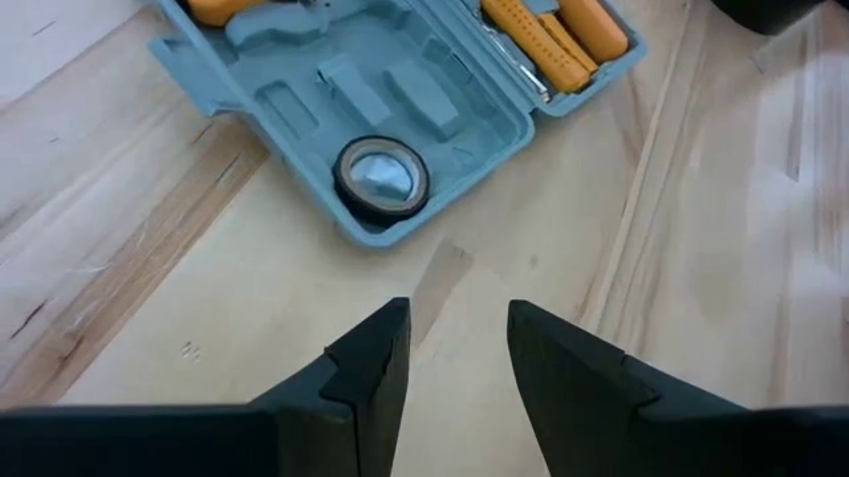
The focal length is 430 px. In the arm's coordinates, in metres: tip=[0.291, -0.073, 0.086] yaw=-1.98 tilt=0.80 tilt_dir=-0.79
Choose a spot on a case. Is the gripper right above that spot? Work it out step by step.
Case: at (334, 70)
Spot straight below the gripper: (378, 359)
Error right in the picture ≈ -0.034 m
Error up in the picture ≈ 0.131 m
Picture right, in the arm's axes = (cos(yaw), sin(yaw)) = (cos(-1.98), sin(-1.98)) = (-0.398, -0.917)
Picture up, in the arm's axes = (-sin(yaw), cos(yaw)) = (0.917, -0.398)
Move = error right × picture right + error up × picture up = -0.034 × (-0.398, -0.917) + 0.131 × (0.917, -0.398) = (0.134, -0.021) m
Target = tip + move = (0.291, -0.073) + (0.134, -0.021) = (0.425, -0.094) m
Distance to move = √(0.134² + (-0.021)²) = 0.136 m
Lined up (within 0.02 m)? 0.136 ≥ 0.02, so no
